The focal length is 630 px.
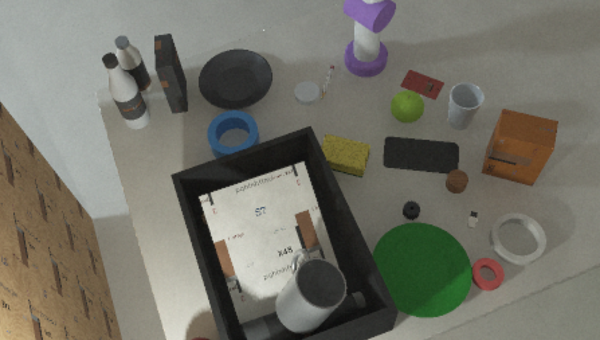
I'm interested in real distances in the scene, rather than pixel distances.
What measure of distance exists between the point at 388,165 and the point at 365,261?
0.277 m

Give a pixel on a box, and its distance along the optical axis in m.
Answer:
[520, 147], 1.239 m

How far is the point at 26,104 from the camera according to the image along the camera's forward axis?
2.245 m

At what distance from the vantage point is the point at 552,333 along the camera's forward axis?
181.6cm

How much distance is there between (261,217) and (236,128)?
1.017 ft

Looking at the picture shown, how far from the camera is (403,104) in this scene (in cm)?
137.8

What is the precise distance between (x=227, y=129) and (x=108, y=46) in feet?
3.764

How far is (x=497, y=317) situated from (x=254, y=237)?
93.9 centimetres

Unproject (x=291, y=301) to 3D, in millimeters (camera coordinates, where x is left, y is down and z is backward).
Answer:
(15, 216, -1073)

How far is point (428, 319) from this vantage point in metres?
1.231

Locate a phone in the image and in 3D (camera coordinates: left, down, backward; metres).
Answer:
[420,155], at (-0.256, -0.033, -1.382)

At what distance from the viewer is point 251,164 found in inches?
51.72

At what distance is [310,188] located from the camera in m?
1.222

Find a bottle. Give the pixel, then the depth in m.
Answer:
[133, 63], 1.393 m

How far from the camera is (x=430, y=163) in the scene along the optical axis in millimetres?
1372

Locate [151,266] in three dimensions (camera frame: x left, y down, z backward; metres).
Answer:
(0.304, 0.197, -1.296)

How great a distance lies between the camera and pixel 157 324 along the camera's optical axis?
1.859 meters
